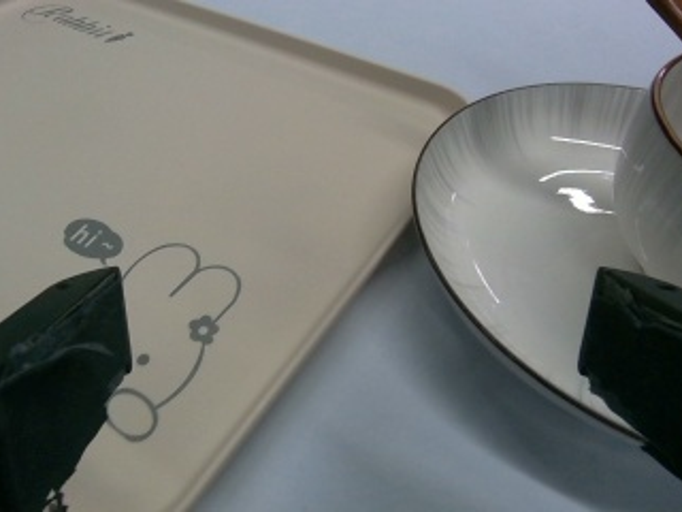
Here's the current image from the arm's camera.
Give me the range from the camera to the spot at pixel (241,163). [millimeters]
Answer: Roughly 232 mm.
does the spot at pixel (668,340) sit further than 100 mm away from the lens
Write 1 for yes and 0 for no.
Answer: 0
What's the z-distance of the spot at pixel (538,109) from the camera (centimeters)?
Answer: Roughly 23.0 cm.
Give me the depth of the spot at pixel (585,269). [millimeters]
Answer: Roughly 195 mm.
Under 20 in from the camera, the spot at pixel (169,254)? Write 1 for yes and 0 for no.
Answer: 1
